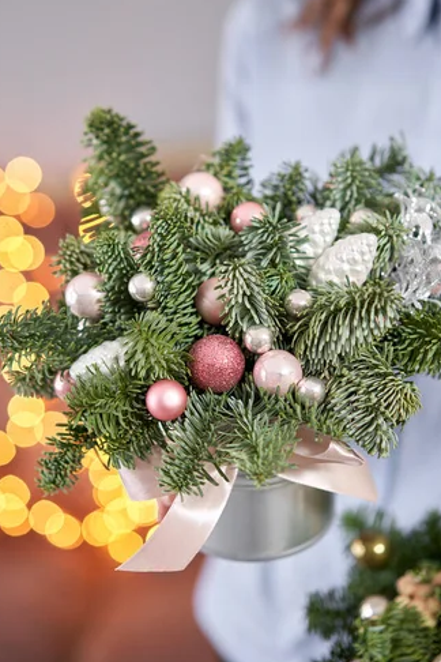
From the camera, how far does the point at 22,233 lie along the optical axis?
50.0 inches

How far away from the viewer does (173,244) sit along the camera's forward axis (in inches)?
17.3

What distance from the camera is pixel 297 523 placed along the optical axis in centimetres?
57

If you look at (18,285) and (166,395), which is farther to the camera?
(18,285)

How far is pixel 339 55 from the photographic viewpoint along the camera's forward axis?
847 mm

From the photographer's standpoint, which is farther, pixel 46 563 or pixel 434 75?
pixel 46 563

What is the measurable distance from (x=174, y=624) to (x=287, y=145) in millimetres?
889

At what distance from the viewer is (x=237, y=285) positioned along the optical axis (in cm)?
42

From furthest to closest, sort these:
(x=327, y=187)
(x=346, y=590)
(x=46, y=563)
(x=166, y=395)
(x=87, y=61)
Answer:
(x=46, y=563), (x=87, y=61), (x=346, y=590), (x=327, y=187), (x=166, y=395)

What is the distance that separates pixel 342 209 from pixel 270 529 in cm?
27

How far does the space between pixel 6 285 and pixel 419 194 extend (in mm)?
967

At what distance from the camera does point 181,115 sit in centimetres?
128

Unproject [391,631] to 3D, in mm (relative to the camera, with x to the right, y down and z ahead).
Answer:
(138, 241, 538)

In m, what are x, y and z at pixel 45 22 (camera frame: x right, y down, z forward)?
(-0.29, -0.50, 1.06)

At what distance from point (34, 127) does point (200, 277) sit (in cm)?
85

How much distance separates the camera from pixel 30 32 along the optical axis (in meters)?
1.06

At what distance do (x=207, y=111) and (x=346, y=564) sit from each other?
2.88ft

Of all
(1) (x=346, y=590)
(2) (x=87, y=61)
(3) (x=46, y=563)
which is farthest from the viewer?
(3) (x=46, y=563)

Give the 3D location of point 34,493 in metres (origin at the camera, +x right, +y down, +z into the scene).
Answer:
(-0.39, 0.34, 1.39)

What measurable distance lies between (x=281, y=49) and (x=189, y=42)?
1.08 feet

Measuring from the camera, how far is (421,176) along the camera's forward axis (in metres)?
0.58

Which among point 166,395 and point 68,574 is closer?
point 166,395

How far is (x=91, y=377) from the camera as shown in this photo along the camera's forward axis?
44 cm
